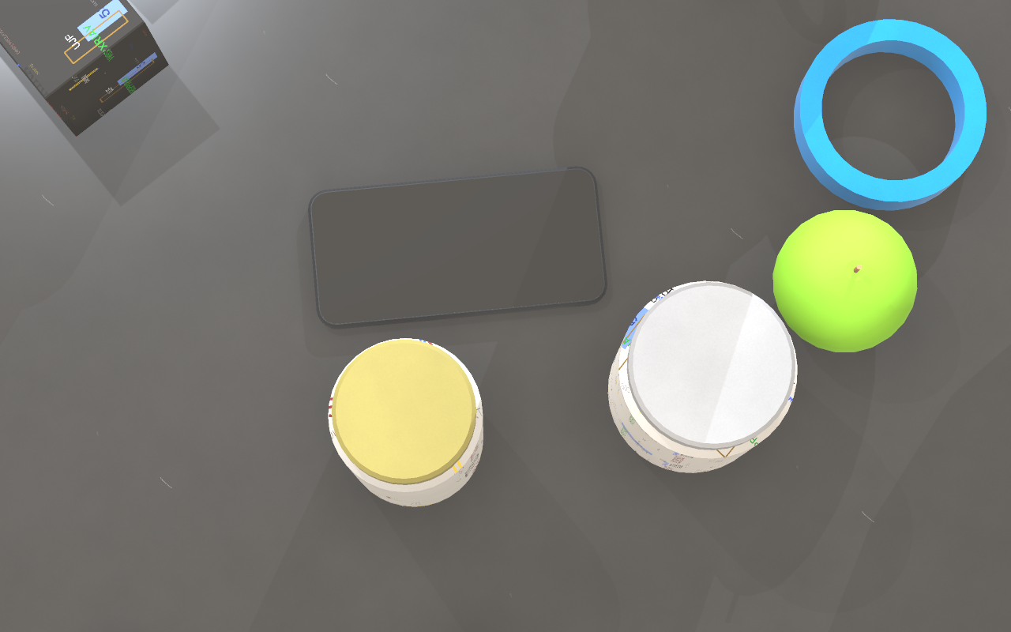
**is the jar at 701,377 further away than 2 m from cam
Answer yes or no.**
no

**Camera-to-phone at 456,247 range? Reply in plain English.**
The phone at 456,247 lies at roughly 1.148 m from the camera.

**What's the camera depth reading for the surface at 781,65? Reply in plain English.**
From the viewpoint of this photo, the surface at 781,65 is 1.172 m away.

